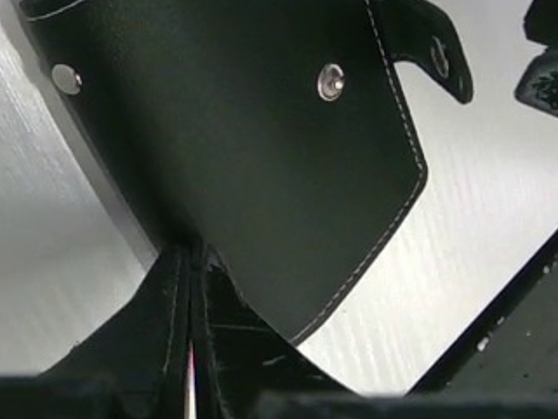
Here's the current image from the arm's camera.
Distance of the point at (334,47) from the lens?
around 16.2 cm
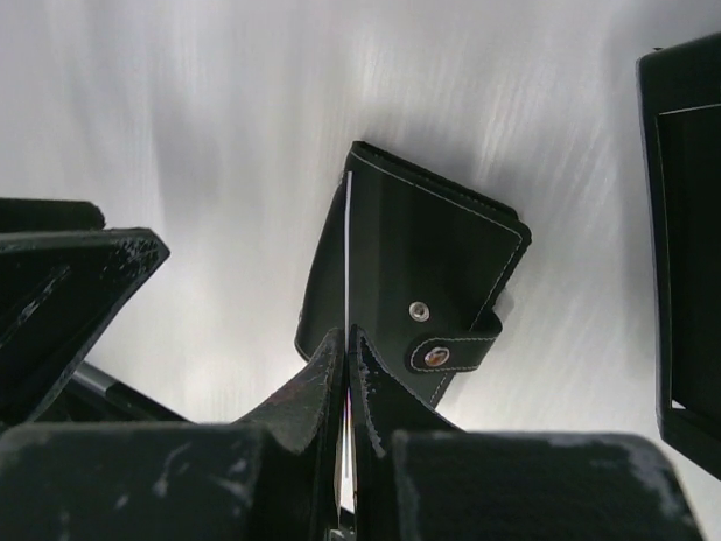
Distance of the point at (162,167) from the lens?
around 24.9 cm
